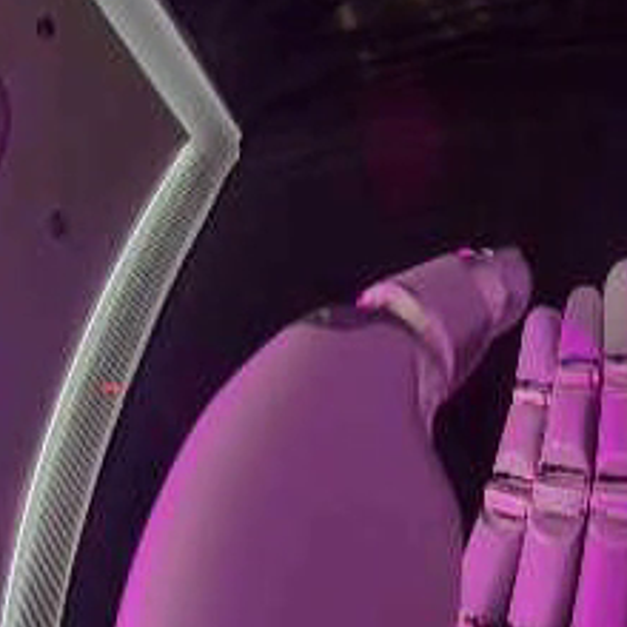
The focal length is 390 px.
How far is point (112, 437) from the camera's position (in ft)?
5.078

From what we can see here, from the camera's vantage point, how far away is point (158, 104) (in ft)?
5.316

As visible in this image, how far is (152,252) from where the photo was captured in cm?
166.8

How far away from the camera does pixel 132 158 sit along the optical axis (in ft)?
5.244

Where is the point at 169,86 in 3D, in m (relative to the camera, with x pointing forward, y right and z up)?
(1.621, -0.664, 0.801)

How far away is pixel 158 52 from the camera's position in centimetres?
155.8

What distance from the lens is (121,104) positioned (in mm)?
1514

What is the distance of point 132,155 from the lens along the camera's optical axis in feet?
5.233

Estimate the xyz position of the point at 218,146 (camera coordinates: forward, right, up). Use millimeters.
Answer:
(1815, -471, 632)

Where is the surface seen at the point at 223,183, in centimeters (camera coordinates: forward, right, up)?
(183.2, -43.6, 49.2)

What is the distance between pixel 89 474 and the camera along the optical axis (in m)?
1.493

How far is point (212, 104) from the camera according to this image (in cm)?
175.5
